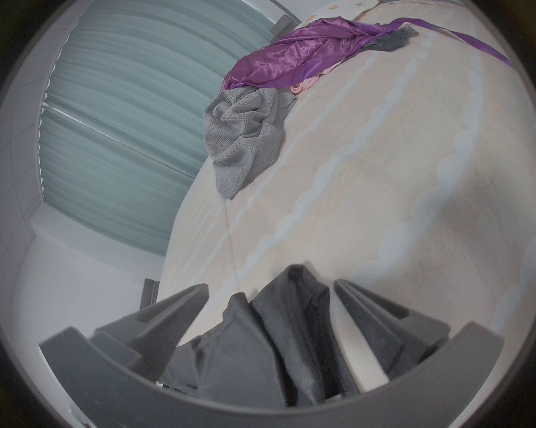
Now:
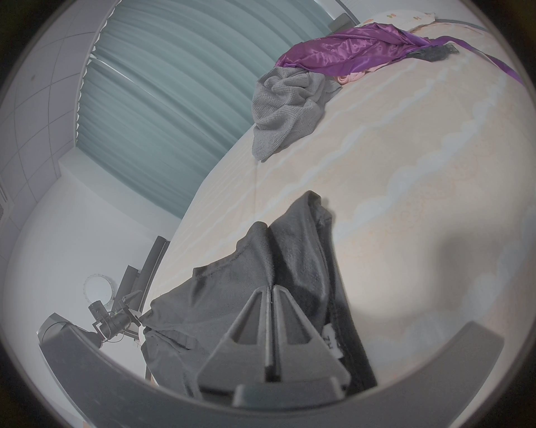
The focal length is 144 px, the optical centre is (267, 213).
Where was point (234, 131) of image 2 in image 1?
[198, 155]
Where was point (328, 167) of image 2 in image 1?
[305, 216]
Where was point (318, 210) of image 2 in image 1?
[307, 285]
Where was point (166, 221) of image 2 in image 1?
[150, 262]
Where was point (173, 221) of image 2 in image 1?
[157, 260]
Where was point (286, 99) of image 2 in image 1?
[240, 127]
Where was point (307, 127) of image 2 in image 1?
[269, 157]
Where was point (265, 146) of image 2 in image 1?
[228, 184]
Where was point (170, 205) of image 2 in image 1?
[150, 244]
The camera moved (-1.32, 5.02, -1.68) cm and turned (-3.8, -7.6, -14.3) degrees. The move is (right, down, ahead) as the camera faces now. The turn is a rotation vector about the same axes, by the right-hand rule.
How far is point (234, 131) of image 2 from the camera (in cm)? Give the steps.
Same point in image 1: (198, 155)
Lens distortion: too large to triangulate
Depth ≈ 135.0 cm
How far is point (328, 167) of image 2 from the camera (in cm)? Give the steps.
Same point in image 1: (305, 216)
Lens distortion: small
Corrected for the turn = (305, 216) rotated by (3.8, 7.6, 14.3) degrees = (325, 219)
Shift in y = 219 − 167 = 52 px
Pixels from centre = 219 − 213 = 6 px
Depth = (focal length × move down − pixels from centre × move ahead) / shift = (144 × 5.02 − 6 × (-1.68)) / 52 = (722.88 − (-10.08)) / 52 = 732.96 / 52 = 14.1 cm
